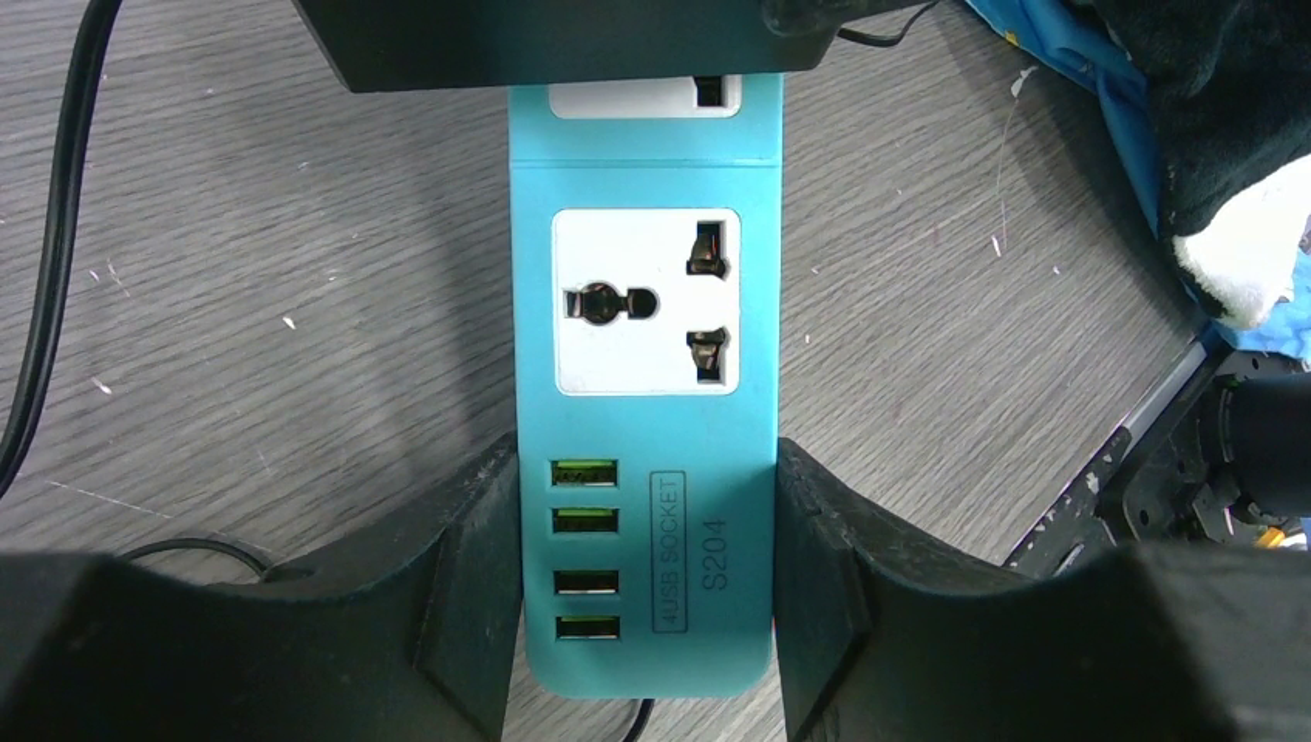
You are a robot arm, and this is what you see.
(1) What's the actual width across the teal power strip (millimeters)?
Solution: Approximately 48 mm.
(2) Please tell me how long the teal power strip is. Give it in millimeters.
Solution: My estimate is 111 mm.
